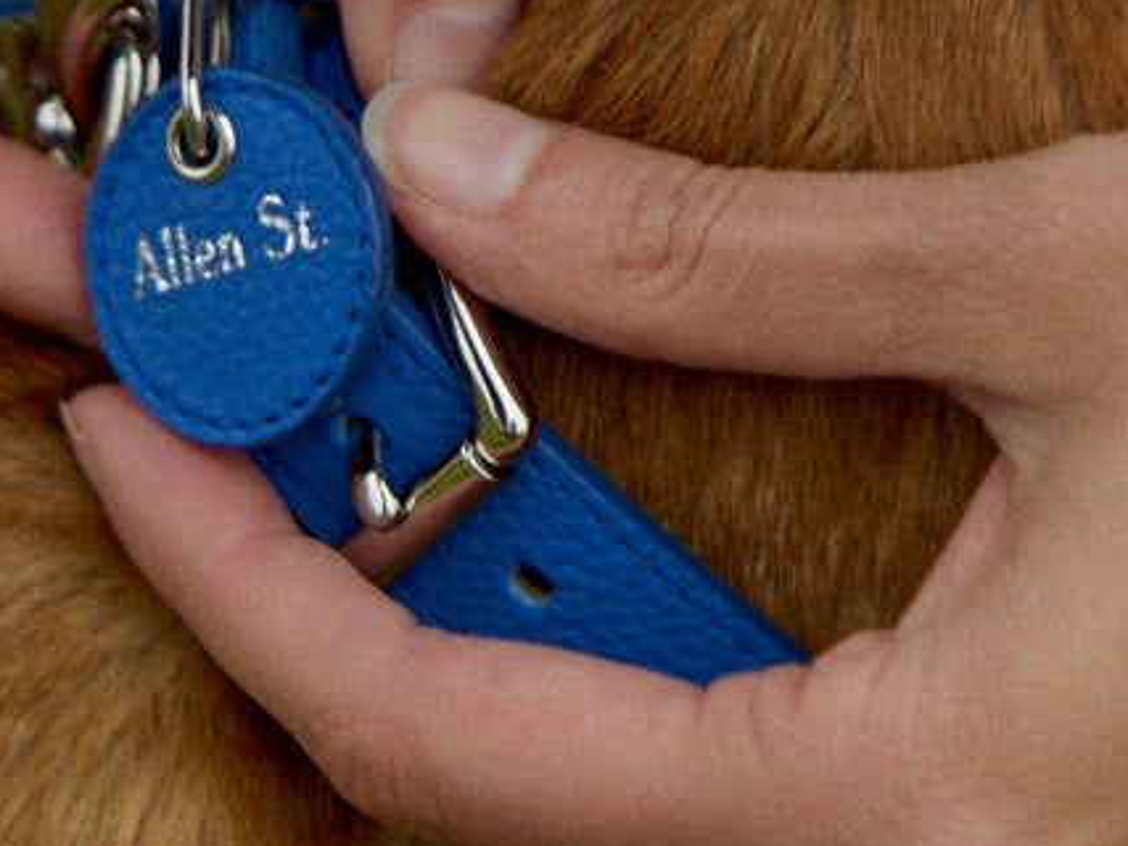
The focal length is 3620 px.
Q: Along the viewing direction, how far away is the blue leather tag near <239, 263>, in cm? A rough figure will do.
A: 31 centimeters
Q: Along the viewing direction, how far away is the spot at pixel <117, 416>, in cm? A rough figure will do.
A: 32 centimeters
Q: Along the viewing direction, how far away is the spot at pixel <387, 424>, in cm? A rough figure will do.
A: 31 centimeters
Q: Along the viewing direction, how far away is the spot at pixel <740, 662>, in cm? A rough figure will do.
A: 31 centimeters
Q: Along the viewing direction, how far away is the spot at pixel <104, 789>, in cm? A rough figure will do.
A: 33 centimeters
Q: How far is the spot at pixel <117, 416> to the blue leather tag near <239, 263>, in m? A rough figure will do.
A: 0.02 meters
